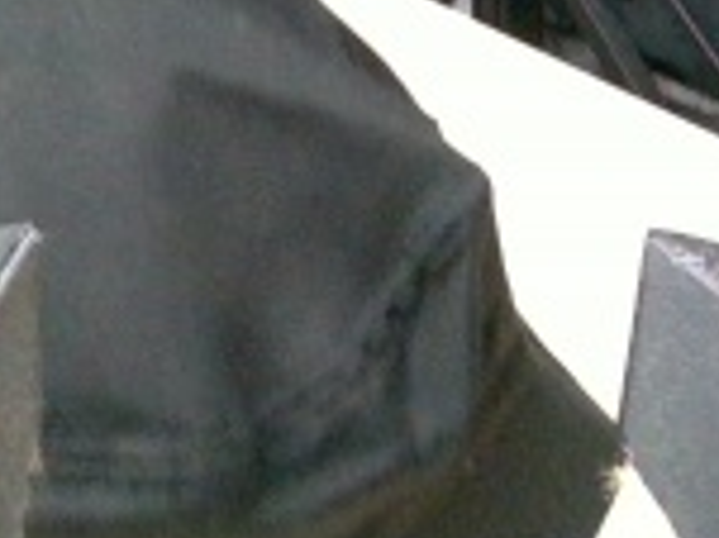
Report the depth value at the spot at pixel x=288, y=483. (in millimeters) The spot at pixel x=288, y=483 has a depth from the camera of 202 mm.
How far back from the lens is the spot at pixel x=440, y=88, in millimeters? Relative to the camera, the spot at pixel x=440, y=88 sits at a depth of 592 mm.
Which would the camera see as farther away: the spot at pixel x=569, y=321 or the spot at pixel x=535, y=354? Between the spot at pixel x=535, y=354 and the spot at pixel x=569, y=321, the one that lies farther from the camera is the spot at pixel x=569, y=321.
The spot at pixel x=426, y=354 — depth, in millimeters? The estimated depth of the spot at pixel x=426, y=354 from the camera is 222 mm.
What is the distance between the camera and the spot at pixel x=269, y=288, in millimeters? The spot at pixel x=269, y=288 has a depth from the camera of 205 mm.
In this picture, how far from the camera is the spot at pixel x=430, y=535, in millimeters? The spot at pixel x=430, y=535 has a depth from the camera of 275 mm.
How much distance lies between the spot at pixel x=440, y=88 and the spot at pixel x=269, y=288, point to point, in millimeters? The spot at pixel x=440, y=88 and the spot at pixel x=269, y=288 are 407 mm apart.
